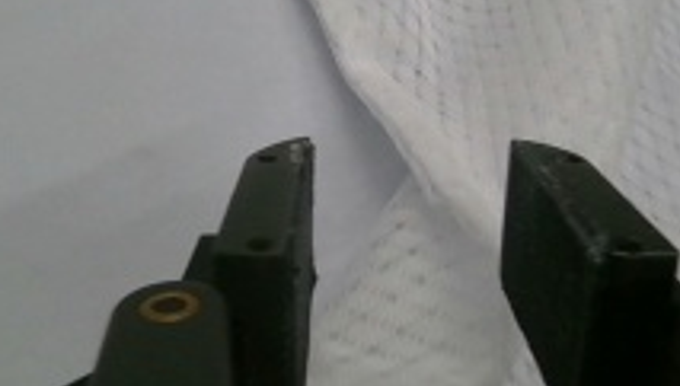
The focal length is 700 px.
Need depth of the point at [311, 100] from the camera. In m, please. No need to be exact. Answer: 0.17 m
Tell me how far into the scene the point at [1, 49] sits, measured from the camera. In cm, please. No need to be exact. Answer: 15 cm
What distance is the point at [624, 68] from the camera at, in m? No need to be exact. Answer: 0.19 m
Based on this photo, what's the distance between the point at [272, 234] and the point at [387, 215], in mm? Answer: 81 mm
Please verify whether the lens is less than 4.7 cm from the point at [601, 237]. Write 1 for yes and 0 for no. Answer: 0
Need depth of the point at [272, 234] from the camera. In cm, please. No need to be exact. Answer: 8 cm
